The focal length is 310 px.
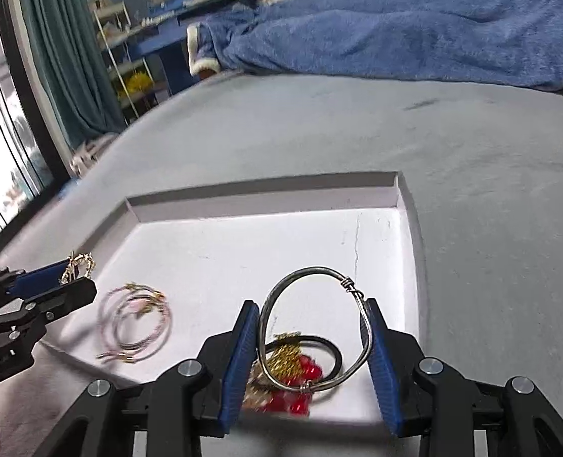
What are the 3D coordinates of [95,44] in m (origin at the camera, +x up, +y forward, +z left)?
(1.208, 1.520, 1.262)

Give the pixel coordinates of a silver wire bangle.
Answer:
(316, 332)

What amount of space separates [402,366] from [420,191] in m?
0.23

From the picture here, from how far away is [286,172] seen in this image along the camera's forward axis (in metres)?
0.35

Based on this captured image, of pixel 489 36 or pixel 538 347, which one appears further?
pixel 489 36

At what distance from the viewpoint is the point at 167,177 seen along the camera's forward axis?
427 mm

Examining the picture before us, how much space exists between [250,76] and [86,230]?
0.71 m

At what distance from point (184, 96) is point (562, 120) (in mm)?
850

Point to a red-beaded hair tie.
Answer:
(299, 377)

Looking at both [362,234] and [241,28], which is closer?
[362,234]

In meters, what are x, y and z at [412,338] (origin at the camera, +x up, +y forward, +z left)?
(-0.035, 0.086, -0.040)

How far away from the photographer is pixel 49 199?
5.488 ft

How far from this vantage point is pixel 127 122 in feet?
6.18

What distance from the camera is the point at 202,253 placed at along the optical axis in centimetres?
26.7

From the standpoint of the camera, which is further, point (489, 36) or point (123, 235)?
point (489, 36)

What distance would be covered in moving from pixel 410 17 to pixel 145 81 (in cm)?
192.0

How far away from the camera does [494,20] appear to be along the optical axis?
1.771 feet

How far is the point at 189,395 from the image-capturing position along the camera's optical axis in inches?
2.62

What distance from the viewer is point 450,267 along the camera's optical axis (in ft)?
0.64
